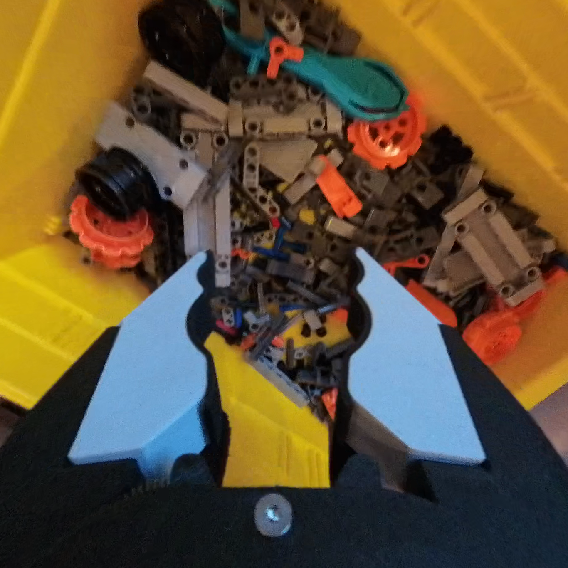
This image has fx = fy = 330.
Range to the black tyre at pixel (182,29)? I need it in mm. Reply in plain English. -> The camera is separated from the black tyre at pixel (182,29) by 130mm.
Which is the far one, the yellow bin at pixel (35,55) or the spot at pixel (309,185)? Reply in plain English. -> Of the yellow bin at pixel (35,55) and the spot at pixel (309,185), the one with the larger depth is the spot at pixel (309,185).
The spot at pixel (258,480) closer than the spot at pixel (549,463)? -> no
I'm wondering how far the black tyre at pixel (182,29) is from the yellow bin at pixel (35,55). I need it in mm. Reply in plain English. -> distance from the yellow bin at pixel (35,55) to the black tyre at pixel (182,29) is roughly 53mm
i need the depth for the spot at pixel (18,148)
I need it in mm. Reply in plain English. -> The spot at pixel (18,148) sits 127mm from the camera.
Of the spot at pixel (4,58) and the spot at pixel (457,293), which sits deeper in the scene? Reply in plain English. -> Seen from the camera, of the spot at pixel (4,58) and the spot at pixel (457,293) the further one is the spot at pixel (457,293).
